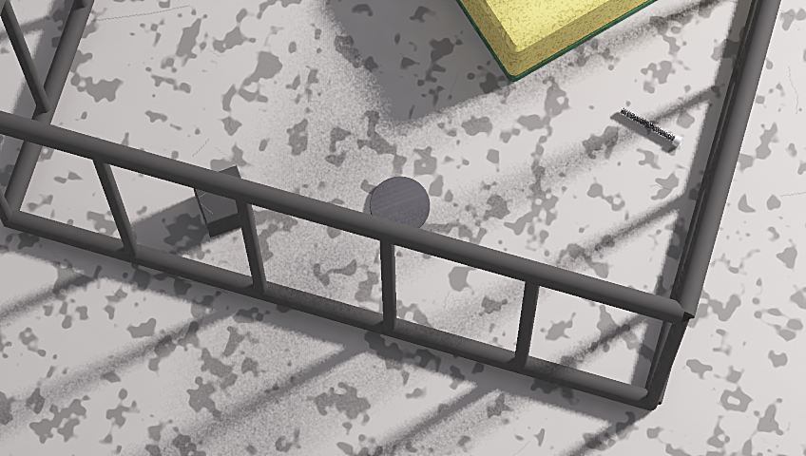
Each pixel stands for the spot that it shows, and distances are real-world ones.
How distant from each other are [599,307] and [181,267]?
0.164m

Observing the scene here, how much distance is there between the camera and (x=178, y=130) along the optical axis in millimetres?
1049

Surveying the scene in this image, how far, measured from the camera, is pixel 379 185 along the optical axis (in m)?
1.039

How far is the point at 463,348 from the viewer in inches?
39.85

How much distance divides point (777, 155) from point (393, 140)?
0.152m

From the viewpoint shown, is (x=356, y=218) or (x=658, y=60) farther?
(x=658, y=60)

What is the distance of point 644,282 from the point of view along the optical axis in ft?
3.376

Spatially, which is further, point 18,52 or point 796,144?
point 796,144

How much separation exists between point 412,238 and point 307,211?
0.037m

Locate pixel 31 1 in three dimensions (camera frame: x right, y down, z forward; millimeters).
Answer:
(-150, -92, 1066)

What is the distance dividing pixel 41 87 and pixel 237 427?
0.499ft

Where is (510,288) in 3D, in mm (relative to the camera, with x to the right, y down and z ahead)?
(42, 24, 1029)

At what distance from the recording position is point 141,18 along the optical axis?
3.488ft

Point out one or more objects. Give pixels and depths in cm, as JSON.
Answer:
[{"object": "bolt", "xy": [653, 127], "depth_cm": 104.4}]

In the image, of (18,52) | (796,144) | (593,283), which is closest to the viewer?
(593,283)

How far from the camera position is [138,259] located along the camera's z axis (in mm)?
1024

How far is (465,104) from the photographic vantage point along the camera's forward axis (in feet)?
3.450

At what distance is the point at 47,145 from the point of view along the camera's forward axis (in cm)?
90.9
